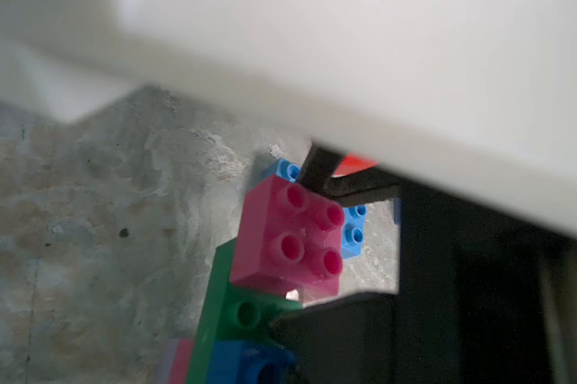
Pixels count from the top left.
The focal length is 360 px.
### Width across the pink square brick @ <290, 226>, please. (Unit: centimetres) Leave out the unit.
3.2

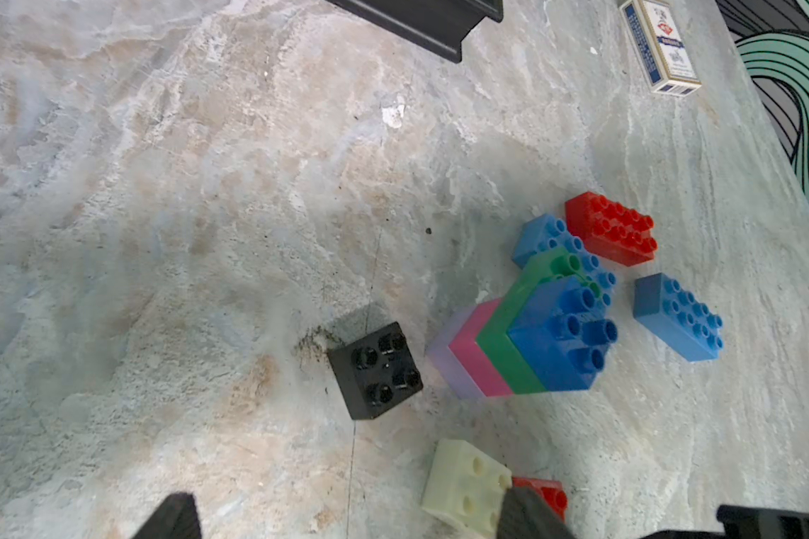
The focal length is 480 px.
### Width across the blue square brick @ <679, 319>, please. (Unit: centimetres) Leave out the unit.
3.5

